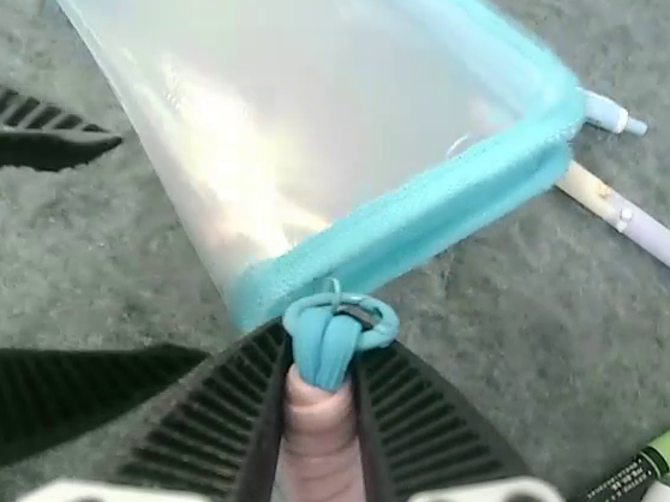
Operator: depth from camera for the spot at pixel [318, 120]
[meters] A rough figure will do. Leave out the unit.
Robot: 0.22
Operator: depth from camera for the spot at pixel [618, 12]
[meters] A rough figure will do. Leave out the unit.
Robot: 0.26
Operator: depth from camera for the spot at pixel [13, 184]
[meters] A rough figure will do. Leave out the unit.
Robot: 0.23
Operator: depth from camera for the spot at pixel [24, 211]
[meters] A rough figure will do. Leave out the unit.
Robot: 0.23
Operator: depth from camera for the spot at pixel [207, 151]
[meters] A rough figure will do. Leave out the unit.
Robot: 0.22
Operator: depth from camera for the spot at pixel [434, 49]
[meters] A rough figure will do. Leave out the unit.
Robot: 0.23
